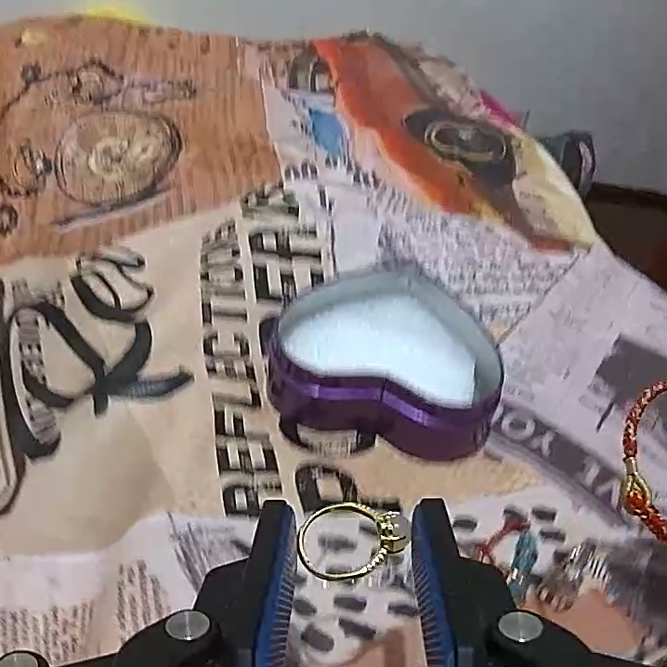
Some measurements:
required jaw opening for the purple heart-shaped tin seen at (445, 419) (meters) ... 0.104
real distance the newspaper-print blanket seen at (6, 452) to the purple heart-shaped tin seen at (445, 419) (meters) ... 0.191
